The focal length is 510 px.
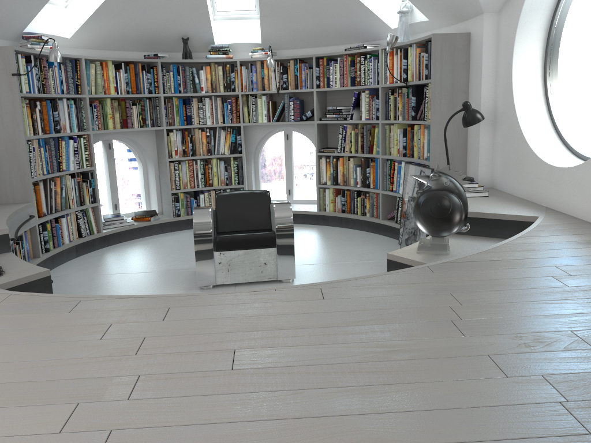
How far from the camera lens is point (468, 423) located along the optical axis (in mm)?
1235

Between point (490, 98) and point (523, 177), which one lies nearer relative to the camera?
point (523, 177)

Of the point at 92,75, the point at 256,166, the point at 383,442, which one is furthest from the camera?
the point at 256,166

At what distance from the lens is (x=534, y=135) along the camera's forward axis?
3941 millimetres

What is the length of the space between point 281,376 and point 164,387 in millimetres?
331

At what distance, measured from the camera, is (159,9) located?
18.3ft

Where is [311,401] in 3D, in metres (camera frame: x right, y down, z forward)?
(0.04, 0.52, 1.35)

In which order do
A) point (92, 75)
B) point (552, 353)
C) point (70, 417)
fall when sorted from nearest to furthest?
point (70, 417) < point (552, 353) < point (92, 75)

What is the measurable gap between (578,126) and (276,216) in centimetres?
1823

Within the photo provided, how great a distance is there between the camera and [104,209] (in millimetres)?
23928

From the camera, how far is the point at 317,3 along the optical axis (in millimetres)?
5569

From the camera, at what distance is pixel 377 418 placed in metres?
1.27

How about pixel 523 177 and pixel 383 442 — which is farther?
pixel 523 177

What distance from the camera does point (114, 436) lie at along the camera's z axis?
4.04 ft

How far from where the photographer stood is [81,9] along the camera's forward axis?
5.24 m

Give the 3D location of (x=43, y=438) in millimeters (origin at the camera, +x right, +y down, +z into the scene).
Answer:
(-607, 561, 1233)

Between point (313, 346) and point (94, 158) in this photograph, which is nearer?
point (313, 346)

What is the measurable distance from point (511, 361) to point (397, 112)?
4.17 meters

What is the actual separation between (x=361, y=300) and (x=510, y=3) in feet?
10.5

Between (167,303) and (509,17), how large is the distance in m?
3.56

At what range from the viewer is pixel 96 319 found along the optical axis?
1.93 meters

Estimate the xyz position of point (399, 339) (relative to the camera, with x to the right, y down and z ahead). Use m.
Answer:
(0.34, 0.44, 1.69)

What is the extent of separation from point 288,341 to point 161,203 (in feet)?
16.8
